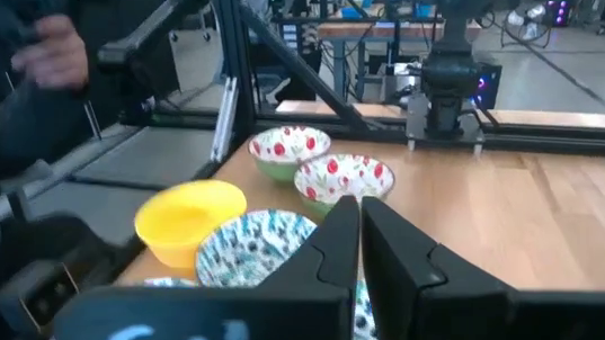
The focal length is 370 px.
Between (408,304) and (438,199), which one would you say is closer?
(408,304)

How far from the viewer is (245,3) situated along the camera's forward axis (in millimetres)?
619

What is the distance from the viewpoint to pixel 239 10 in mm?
624

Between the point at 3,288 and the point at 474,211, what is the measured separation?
1.646 feet

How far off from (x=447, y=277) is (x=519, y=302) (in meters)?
0.03

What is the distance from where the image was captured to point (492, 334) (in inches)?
1.51

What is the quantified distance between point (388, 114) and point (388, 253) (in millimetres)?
683

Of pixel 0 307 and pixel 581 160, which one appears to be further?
pixel 581 160

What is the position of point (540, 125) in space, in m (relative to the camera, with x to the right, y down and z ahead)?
(0.432, -0.081, 0.636)

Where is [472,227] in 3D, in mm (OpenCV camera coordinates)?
(215, 73, 454)

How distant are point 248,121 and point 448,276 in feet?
2.19

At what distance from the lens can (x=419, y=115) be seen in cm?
60.9

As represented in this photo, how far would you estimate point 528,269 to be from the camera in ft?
1.27

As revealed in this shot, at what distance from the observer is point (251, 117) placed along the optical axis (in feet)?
2.32

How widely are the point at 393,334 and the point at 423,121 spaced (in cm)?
58.2

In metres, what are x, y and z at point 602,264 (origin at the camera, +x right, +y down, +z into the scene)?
(0.332, 0.105, 0.388)

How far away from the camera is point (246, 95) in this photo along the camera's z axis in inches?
26.95

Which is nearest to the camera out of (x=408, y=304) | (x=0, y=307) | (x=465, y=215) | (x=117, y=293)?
(x=117, y=293)

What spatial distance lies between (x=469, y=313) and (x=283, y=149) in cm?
56.5

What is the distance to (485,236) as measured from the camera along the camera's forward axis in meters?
0.44

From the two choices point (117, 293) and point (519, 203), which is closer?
point (117, 293)

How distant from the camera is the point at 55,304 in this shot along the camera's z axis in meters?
0.33

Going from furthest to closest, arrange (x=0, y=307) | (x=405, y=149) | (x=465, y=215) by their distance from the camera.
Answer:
(x=405, y=149) → (x=465, y=215) → (x=0, y=307)
